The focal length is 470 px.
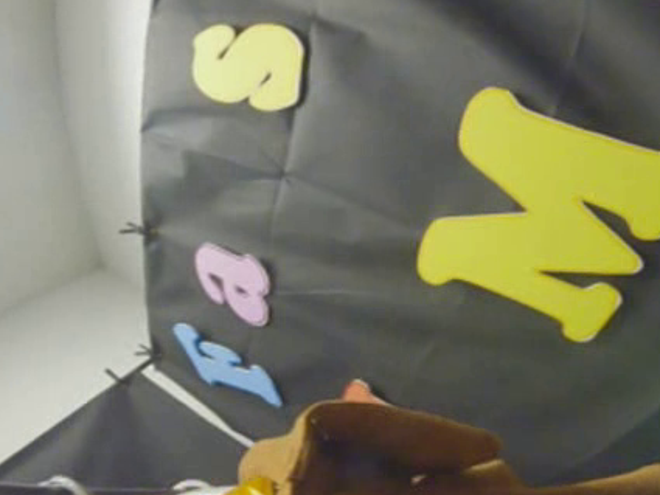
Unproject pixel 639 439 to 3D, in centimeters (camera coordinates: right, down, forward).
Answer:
(49.2, 29.9, 53.7)

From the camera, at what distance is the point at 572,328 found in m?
0.561

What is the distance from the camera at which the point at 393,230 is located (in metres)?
0.676

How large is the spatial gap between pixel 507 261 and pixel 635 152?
0.250m

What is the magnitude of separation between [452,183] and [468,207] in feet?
0.128

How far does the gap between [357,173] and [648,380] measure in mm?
533

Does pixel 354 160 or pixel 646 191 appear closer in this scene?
pixel 646 191

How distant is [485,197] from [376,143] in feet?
0.542

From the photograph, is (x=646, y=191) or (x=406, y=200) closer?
(x=646, y=191)

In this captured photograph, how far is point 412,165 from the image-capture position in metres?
0.610

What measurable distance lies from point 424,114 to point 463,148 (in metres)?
0.068

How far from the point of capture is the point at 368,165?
646 millimetres

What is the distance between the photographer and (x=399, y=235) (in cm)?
67.3

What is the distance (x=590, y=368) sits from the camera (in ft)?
1.836

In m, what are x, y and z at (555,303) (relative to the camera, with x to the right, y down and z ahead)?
(0.300, 0.070, 0.566)

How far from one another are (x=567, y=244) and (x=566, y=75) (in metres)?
0.236

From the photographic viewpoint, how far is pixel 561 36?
1.340ft

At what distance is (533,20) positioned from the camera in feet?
1.369

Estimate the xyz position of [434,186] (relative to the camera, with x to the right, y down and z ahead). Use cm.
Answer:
(13.7, -9.4, 60.5)

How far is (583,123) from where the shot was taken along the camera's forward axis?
44.8cm
